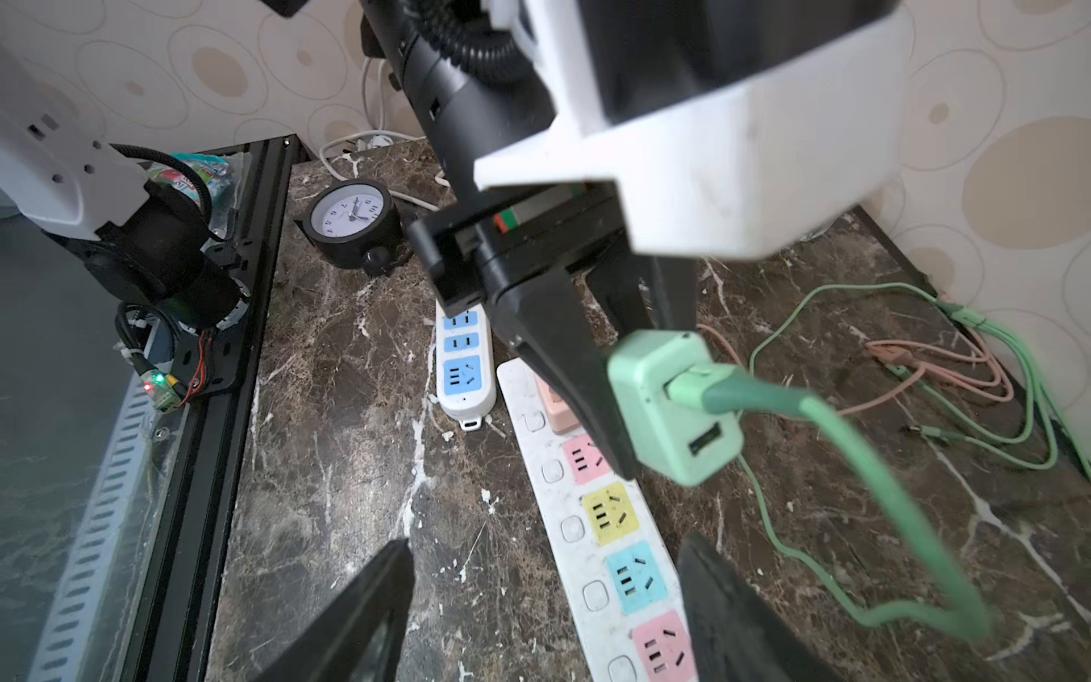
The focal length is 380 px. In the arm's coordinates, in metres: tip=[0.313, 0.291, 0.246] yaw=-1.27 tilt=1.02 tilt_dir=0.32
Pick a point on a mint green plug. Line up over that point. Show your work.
Mint green plug: pixel (684, 424)
Going straight down, the gripper lands at: (552, 583)
Offset right in the picture ≈ 0.040 m
Offset up in the picture ≈ 0.032 m
Picture right, in the arm's axes = (cos(yaw), sin(yaw)) = (cos(-1.27), sin(-1.27)) = (0.296, -0.955)
Picture up, in the arm's axes = (-sin(yaw), cos(yaw)) = (0.955, 0.296)
Move = offset right × picture right + offset up × picture up = 0.040 × (0.296, -0.955) + 0.032 × (0.955, 0.296) = (0.042, -0.029) m
Target = tip + move = (0.313, 0.291) + (0.042, -0.029) = (0.355, 0.262) m
Length of the move = √(0.042² + (-0.029)²) = 0.051 m
Lined up to begin with (within 0.02 m)? 0.051 ≥ 0.02, so no
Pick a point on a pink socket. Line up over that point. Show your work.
Pink socket: pixel (584, 461)
Going straight down, the gripper lands at: (552, 583)
Offset right in the picture ≈ 0.026 m
Offset up in the picture ≈ 0.078 m
Picture right, in the arm's axes = (cos(yaw), sin(yaw)) = (cos(-1.27), sin(-1.27)) = (0.296, -0.955)
Picture up, in the arm's axes = (-sin(yaw), cos(yaw)) = (0.955, 0.296)
Move = offset right × picture right + offset up × picture up = 0.026 × (0.296, -0.955) + 0.078 × (0.955, 0.296) = (0.082, -0.002) m
Target = tip + move = (0.313, 0.291) + (0.082, -0.002) = (0.395, 0.289) m
Length of the move = √(0.082² + (-0.002)²) = 0.082 m
Lined up to begin with (within 0.02 m)? 0.082 ≥ 0.02, so no
